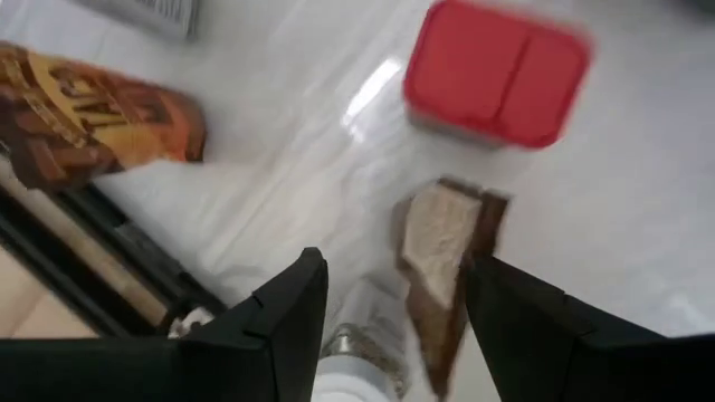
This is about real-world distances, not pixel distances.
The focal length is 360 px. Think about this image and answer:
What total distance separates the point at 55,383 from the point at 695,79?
26.8 centimetres

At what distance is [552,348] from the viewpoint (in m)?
0.064

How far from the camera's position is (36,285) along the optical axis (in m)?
0.245

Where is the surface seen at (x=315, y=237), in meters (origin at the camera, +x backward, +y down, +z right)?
(-0.230, 0.020, -0.029)

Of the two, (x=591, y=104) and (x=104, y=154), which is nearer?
(x=104, y=154)

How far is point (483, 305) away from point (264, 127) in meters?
0.171

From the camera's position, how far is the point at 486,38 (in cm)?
12.9

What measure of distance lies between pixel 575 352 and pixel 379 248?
0.171 meters

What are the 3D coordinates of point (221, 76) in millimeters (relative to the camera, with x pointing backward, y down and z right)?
(-214, -77, -83)

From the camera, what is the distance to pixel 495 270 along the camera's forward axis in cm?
8.8

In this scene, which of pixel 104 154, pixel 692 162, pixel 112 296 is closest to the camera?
pixel 104 154

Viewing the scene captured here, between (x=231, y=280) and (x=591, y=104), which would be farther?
(x=231, y=280)

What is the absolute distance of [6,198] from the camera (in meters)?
0.251

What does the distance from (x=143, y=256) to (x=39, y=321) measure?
0.294 feet

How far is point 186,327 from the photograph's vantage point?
0.235 metres

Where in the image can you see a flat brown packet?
(444, 251)

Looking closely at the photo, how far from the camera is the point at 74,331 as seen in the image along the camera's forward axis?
9.82 inches

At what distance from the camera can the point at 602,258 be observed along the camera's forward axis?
0.693ft
